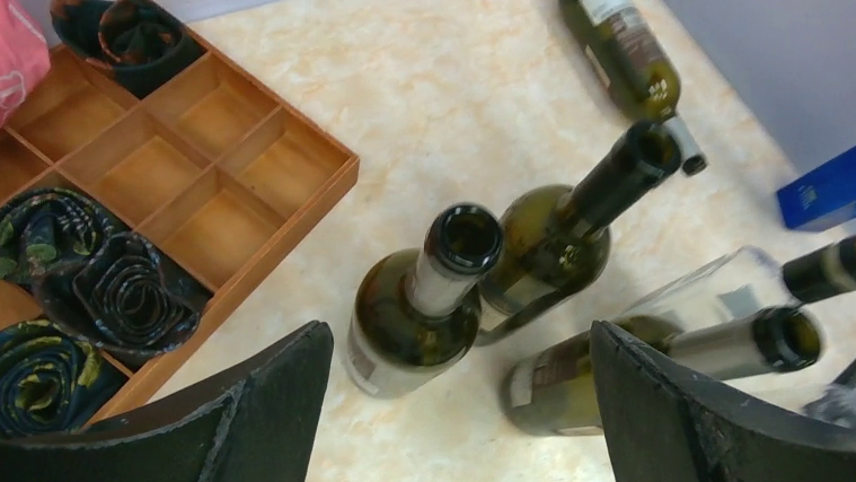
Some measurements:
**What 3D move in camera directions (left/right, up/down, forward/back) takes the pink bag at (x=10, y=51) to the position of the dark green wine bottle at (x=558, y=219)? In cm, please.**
right: 39.4 cm / down: 13.5 cm / back: 8.2 cm

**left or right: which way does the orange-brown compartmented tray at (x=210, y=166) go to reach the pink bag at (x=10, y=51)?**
left

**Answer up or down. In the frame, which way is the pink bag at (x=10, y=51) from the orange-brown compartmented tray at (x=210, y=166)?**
up

